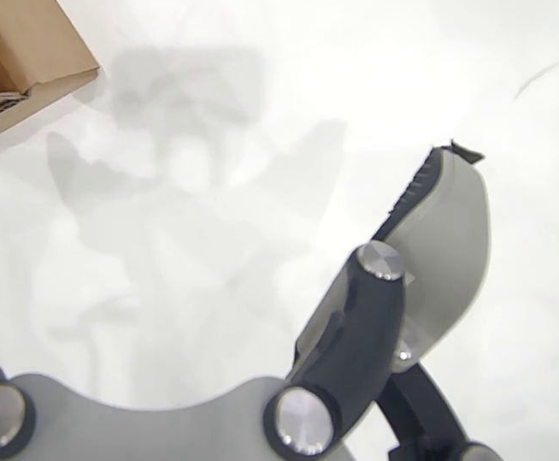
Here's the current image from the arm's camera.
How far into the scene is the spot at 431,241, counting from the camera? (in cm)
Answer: 8.6
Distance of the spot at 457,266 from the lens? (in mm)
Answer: 85
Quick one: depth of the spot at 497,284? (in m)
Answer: 0.253
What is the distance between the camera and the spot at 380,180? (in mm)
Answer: 216
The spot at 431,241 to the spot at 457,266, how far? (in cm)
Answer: 0.6
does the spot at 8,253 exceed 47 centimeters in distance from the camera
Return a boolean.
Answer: false
